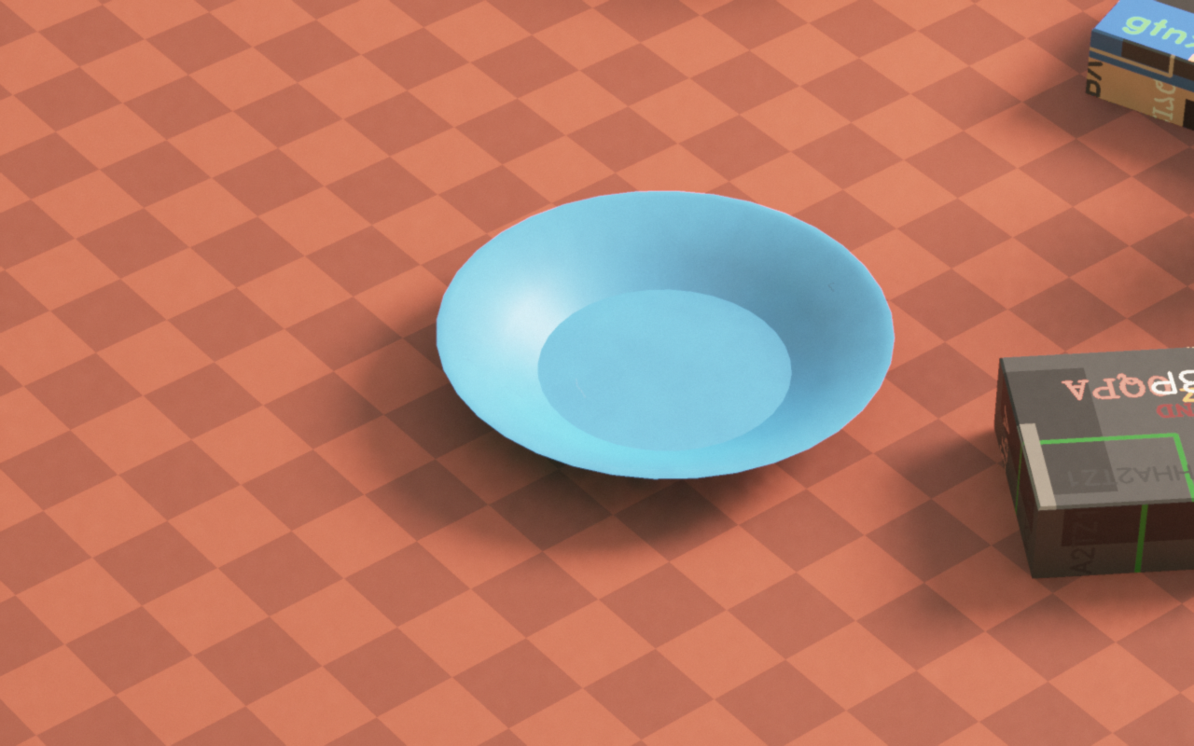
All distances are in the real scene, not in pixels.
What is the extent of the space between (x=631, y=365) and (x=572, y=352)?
0.020 meters

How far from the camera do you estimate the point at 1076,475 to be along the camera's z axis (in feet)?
4.233

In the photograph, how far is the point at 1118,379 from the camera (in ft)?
4.348

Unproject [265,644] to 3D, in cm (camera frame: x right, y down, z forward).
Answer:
(-10.0, 8.2, 127.4)

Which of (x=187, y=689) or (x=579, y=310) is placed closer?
(x=187, y=689)

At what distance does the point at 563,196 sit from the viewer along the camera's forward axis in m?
1.447

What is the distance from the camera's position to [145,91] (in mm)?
1493

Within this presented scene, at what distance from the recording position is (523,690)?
125.9cm

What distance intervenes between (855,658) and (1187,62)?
0.983ft

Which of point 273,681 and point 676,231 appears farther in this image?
point 676,231

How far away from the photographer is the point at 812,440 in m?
1.316

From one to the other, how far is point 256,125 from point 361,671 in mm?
281

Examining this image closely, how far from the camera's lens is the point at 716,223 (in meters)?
1.408

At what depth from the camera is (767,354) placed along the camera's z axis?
1.375 m

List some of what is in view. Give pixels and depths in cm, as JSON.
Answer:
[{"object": "plate", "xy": [665, 335], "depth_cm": 138.3}]

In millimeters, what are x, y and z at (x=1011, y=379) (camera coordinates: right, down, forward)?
(130, 2, 1326)

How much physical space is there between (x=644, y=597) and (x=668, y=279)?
0.150 metres
